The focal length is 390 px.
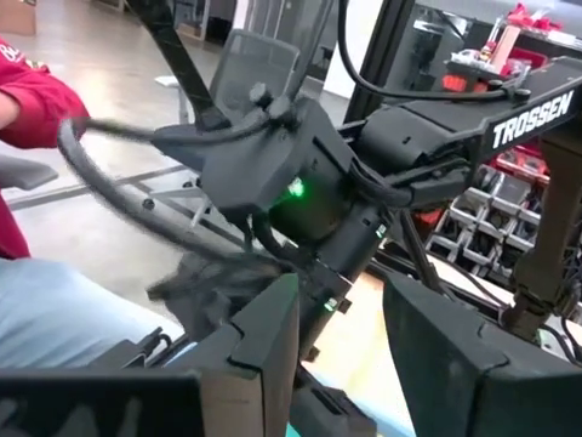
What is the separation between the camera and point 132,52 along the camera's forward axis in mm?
5201

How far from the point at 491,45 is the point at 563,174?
2310mm

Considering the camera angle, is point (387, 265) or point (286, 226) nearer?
point (286, 226)

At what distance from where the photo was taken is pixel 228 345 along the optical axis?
6.5 cm

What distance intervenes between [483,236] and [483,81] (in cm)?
86.6

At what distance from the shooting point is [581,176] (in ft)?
1.366

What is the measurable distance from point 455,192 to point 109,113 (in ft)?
11.296

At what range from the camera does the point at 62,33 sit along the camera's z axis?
5154 mm

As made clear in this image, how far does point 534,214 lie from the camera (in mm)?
1945

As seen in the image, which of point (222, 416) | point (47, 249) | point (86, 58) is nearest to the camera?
point (222, 416)

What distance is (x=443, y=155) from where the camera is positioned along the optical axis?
0.828 ft

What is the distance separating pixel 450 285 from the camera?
26.70 inches

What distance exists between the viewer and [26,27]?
13.896 feet

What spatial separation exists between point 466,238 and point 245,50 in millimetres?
1619

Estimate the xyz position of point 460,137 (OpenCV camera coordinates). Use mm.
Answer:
(110, -52, 251)

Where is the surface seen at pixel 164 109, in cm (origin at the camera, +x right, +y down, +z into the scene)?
(-115.6, -99.2, 361.5)

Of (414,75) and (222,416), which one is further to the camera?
(414,75)
